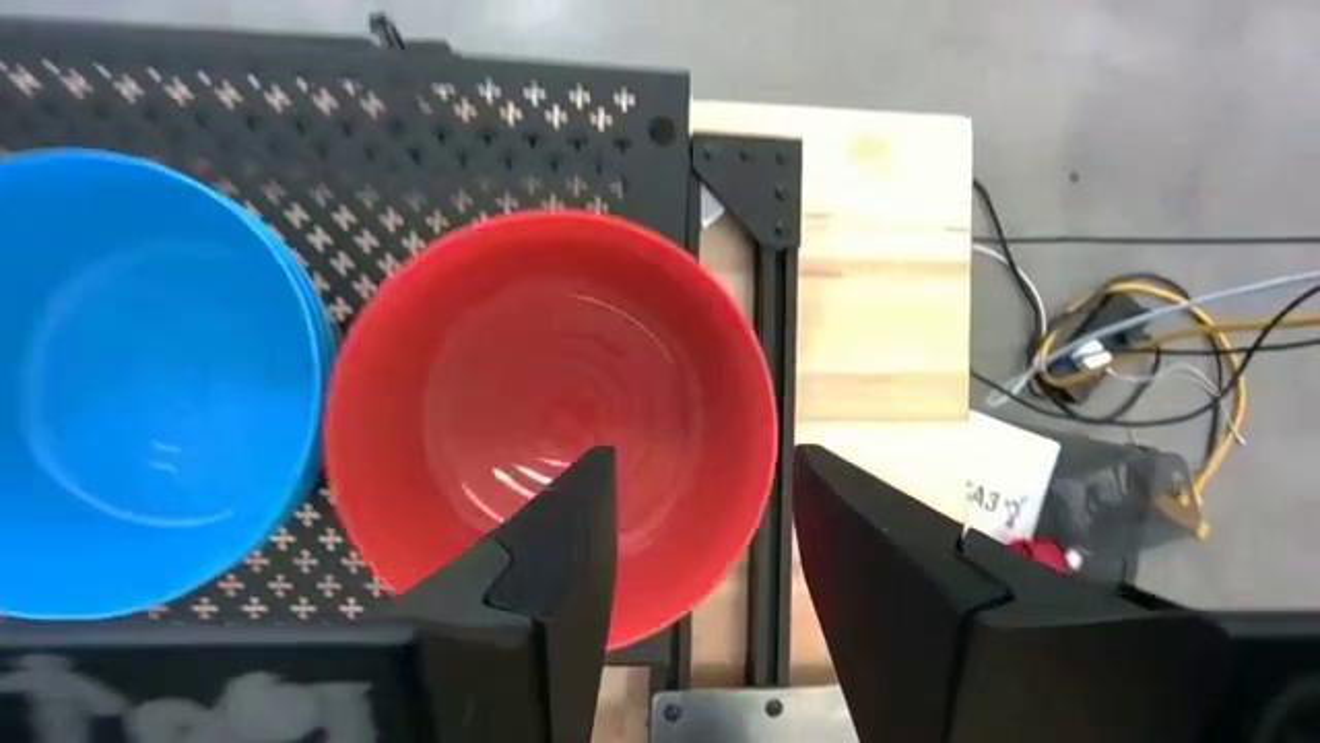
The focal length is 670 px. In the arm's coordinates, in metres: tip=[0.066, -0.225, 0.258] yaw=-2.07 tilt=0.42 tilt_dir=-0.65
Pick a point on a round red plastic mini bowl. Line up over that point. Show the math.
Round red plastic mini bowl: at (551, 341)
Going straight down, the gripper lands at: (666, 445)
Gap right in the image: about -0.037 m
Gap up in the image: about 0.033 m
Image right, in the arm's axes = (cos(yaw), sin(yaw)) = (cos(-2.07), sin(-2.07)) = (-0.479, -0.878)
Image up, in the arm's axes = (-sin(yaw), cos(yaw)) = (0.878, -0.479)
Move = gap right * image right + gap up * image up = -0.037 * (-0.479, -0.878) + 0.033 * (0.878, -0.479) = (0.047, 0.017) m
New position = tip + move = (0.066, -0.225) + (0.047, 0.017) = (0.113, -0.208) m
Distance to move = sqrt(0.047^2 + 0.017^2) = 0.050 m
Already lined up (within 0.02 m)? 0.050 >= 0.02, so no
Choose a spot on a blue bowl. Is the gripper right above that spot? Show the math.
Blue bowl: at (172, 349)
Going straight down, the gripper lands at: (666, 445)
Gap right in the image: about -0.156 m
Gap up in the image: about 0.030 m
Image right, in the arm's axes = (cos(yaw), sin(yaw)) = (cos(-2.07), sin(-2.07)) = (-0.479, -0.878)
Image up, in the arm's axes = (-sin(yaw), cos(yaw)) = (0.878, -0.479)
Move = gap right * image right + gap up * image up = -0.156 * (-0.479, -0.878) + 0.030 * (0.878, -0.479) = (0.101, 0.123) m
New position = tip + move = (0.066, -0.225) + (0.101, 0.123) = (0.167, -0.102) m
Distance to move = sqrt(0.101^2 + 0.123^2) = 0.159 m
Lined up (within 0.02 m)? 0.159 >= 0.02, so no
